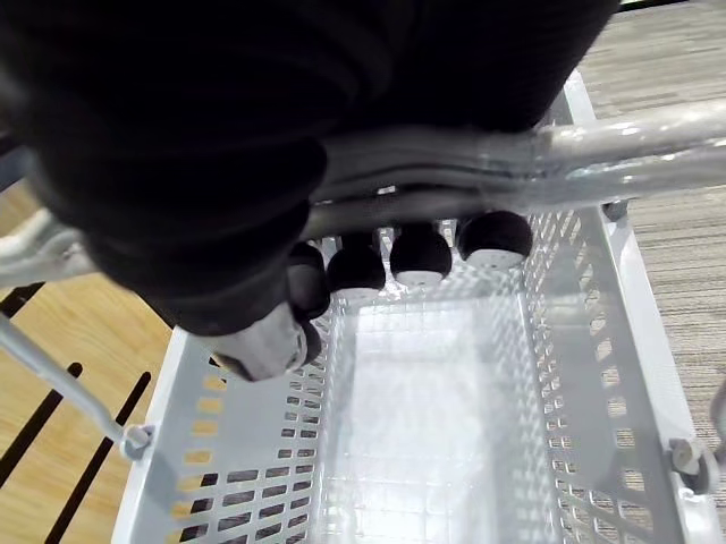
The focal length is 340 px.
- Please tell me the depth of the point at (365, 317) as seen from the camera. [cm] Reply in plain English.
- The camera is 39.9 cm from the point at (365, 317).
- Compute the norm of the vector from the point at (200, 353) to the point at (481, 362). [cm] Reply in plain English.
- That's roughly 26.4 cm.
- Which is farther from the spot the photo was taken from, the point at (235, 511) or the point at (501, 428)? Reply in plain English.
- Looks like the point at (501, 428).
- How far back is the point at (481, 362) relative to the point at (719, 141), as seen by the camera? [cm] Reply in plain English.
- The point at (481, 362) is farther by 27.9 cm.
